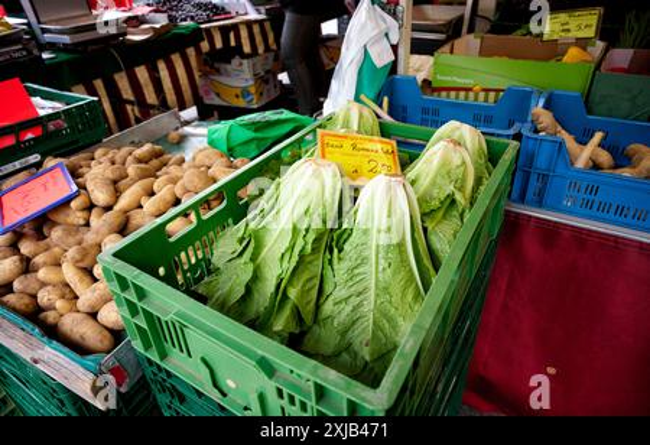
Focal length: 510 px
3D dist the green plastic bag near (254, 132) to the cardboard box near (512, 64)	75 centimetres
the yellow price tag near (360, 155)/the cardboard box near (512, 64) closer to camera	The yellow price tag
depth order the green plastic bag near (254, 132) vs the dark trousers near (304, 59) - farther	The dark trousers
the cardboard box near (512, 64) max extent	47 centimetres
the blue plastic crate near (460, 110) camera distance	135 centimetres
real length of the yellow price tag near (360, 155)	16 centimetres
